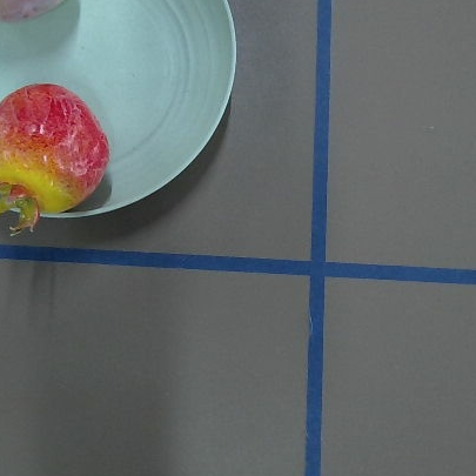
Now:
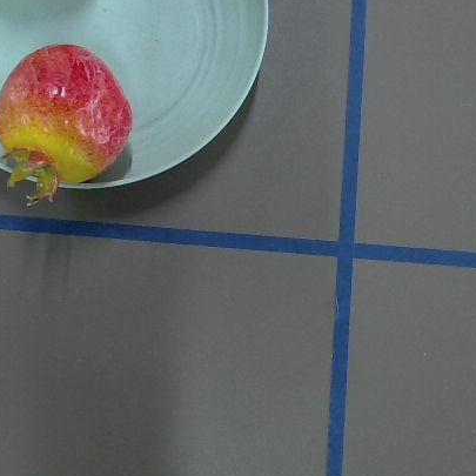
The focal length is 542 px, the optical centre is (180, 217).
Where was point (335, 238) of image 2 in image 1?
[307, 257]
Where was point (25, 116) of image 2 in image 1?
[6, 153]
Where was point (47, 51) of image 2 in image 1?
[26, 91]
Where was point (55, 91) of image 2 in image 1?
[34, 128]
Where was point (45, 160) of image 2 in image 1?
[26, 193]
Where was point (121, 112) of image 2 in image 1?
[98, 145]
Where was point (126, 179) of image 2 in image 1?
[106, 207]
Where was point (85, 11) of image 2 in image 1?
[65, 49]
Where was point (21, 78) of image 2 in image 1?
[2, 117]
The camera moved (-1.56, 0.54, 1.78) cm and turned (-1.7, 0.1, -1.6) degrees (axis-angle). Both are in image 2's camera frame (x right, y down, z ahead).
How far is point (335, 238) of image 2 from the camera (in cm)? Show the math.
Match in image 1: (307, 257)
Lens distortion: small
Without the rotation = (307, 257) rotated by (1.7, -0.1, 1.6) degrees = (305, 244)
Shift in x = 305 - 335 = -30 px
Pixels from centre = 305 - 180 = 125 px
Depth = (focal length × move right - pixels from centre × move ahead) / shift = (542 × (-1.56) - 125 × 1.78) / (-30) = (-845.52 - 222.5) / (-30) = -1068.02 / (-30) = 35.6 cm
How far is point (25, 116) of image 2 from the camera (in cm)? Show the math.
Match in image 1: (6, 153)
Lens distortion: small
Without the rotation = (6, 153) rotated by (1.7, -0.1, 1.6) degrees = (6, 132)
Shift in x = 6 - 25 = -19 px
Pixels from centre = 6 - 180 = -174 px
Depth = (focal length × move right - pixels from centre × move ahead) / shift = (542 × (-1.56) - (-174) × 1.78) / (-19) = (-845.52 - (-309.72)) / (-19) = -535.8 / (-19) = 28.2 cm
